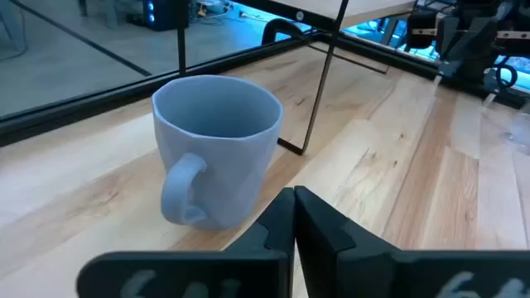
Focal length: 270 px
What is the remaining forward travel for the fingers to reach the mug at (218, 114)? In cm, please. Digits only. 12.2
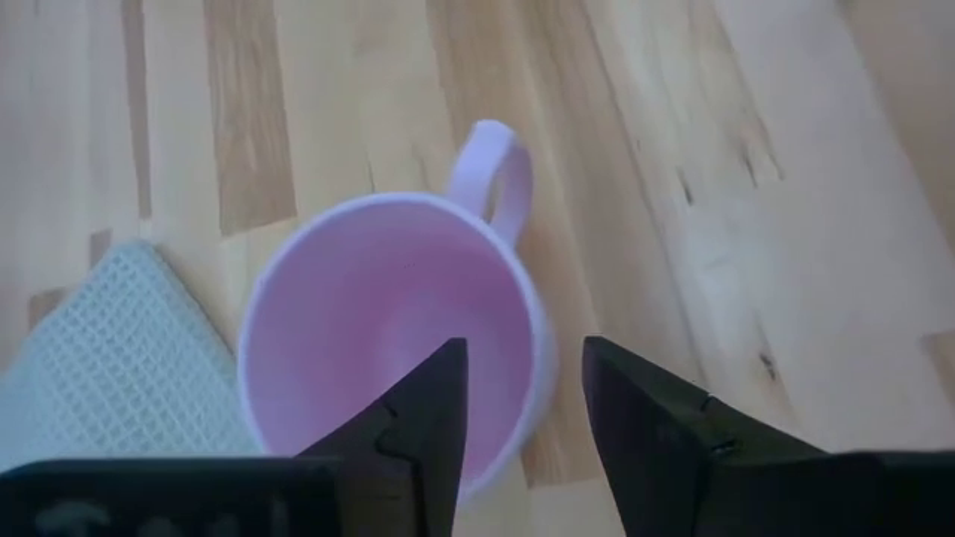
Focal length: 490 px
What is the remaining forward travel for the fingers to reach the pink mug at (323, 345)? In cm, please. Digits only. 4.8
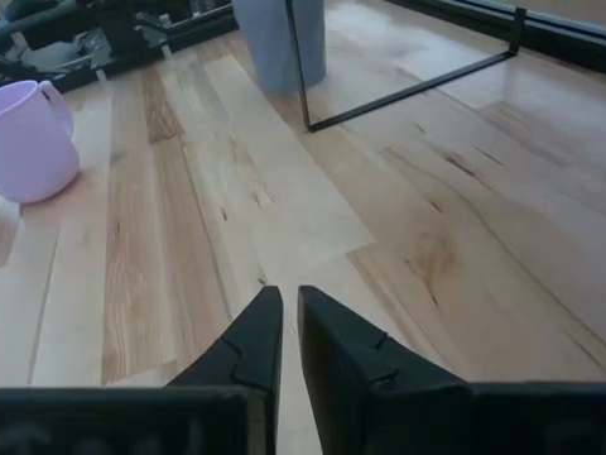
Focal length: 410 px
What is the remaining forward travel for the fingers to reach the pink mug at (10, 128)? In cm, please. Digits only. 25.4
